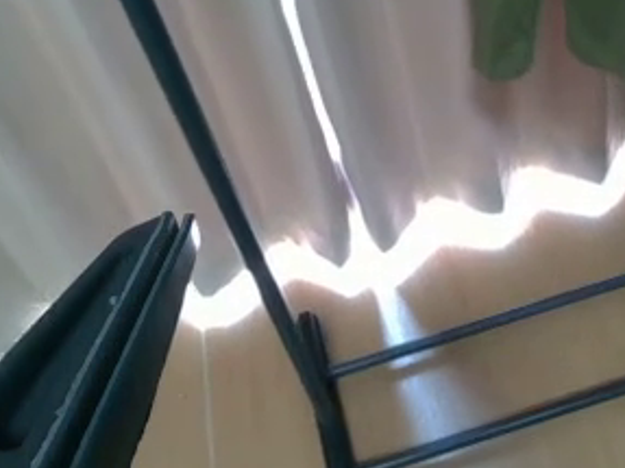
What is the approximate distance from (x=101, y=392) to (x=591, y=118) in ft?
3.22

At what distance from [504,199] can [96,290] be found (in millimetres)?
993

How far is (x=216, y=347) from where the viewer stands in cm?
109.6

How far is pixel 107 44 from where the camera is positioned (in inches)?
32.89

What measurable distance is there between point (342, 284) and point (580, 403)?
40.0 centimetres

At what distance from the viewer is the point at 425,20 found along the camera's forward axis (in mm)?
883

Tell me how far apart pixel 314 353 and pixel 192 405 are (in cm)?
19.1

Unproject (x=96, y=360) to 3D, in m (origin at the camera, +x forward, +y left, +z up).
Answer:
(0.129, 0.037, -0.022)

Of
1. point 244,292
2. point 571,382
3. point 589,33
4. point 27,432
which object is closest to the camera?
point 27,432

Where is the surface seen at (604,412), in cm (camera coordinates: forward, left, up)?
(84.9, -36.5, -22.3)

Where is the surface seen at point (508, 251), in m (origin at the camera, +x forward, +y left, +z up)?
(1.058, -0.298, -0.026)

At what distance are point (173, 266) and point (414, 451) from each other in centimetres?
78.8

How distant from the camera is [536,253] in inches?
40.93

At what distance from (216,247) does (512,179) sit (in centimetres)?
45.4

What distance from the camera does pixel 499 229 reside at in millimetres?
1089

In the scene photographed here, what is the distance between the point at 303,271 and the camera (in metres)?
1.12

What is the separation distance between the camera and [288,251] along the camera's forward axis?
1.12 m

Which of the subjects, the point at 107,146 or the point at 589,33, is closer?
the point at 589,33

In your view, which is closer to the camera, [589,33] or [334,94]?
[589,33]

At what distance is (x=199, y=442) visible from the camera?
0.99 m

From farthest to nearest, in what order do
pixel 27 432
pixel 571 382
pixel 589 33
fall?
pixel 571 382, pixel 589 33, pixel 27 432

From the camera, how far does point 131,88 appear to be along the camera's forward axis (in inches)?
34.57

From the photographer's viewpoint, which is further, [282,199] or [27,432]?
[282,199]
